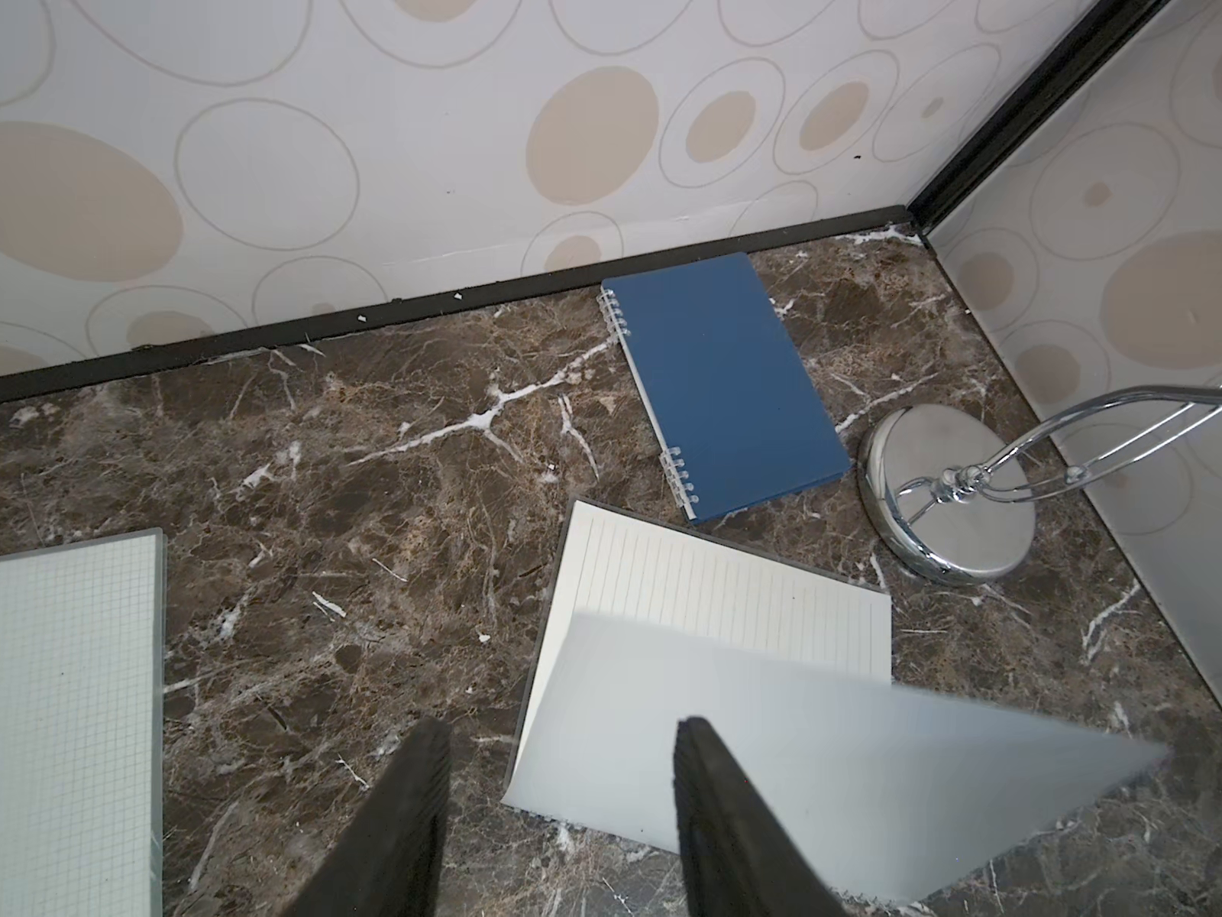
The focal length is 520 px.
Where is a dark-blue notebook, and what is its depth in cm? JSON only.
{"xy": [746, 434], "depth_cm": 42.1}
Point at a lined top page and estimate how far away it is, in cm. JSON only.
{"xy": [639, 571], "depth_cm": 37.7}
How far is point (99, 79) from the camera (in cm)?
25.5
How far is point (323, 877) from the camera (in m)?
0.06
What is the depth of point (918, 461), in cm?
42.2
